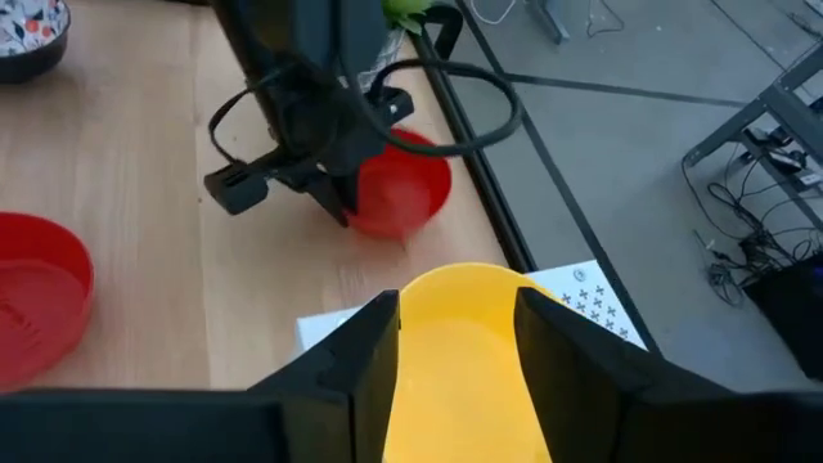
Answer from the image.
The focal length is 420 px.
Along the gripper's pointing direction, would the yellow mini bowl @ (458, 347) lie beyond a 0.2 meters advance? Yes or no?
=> No
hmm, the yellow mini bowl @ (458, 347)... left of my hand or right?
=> right
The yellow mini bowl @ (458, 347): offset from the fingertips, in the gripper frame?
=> 0.013 meters to the right; 0.080 meters down; 0.094 meters forward
